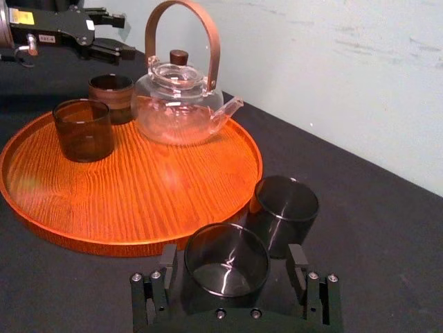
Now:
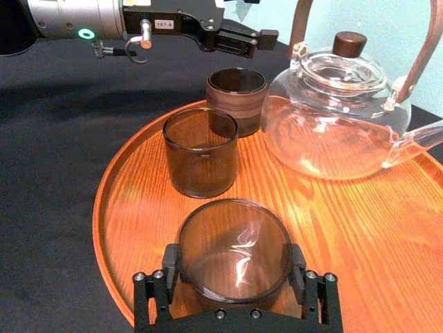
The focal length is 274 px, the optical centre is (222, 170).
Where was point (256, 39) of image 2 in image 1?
[119, 52]
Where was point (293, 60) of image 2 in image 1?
[149, 68]
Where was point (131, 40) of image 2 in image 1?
[19, 49]
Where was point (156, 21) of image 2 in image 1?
[40, 36]
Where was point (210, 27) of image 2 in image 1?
[84, 42]
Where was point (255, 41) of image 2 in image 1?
[118, 54]
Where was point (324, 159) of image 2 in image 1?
[174, 131]
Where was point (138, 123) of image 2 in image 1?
[29, 117]
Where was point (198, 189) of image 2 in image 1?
[84, 156]
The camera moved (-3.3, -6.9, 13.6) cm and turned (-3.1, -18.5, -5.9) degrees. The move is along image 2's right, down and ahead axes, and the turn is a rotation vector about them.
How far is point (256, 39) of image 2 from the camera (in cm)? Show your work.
Match in image 1: (119, 52)
Lens distortion: small
Corrected for the turn = (119, 52) rotated by (3.1, 18.5, 5.9) degrees = (223, 36)
Disparity in x = 223 - 256 = -33 px
Pixels from centre = 223 - 222 = 1 px
Depth = (focal length · move right - pixels from centre · move ahead) / disparity = (274 · (-3.3) - 1 · 13.6) / (-33) = (-904.2 - 13.6) / (-33) = -917.8 / (-33) = 27.8 cm
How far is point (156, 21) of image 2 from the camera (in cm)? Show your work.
Match in image 1: (40, 36)
Lens distortion: small
Corrected for the turn = (40, 36) rotated by (3.1, 18.5, 5.9) degrees = (158, 25)
Disparity in y = 25 - 21 = 4 px, too small to triangulate
Estimated depth ≈ 26.8 cm
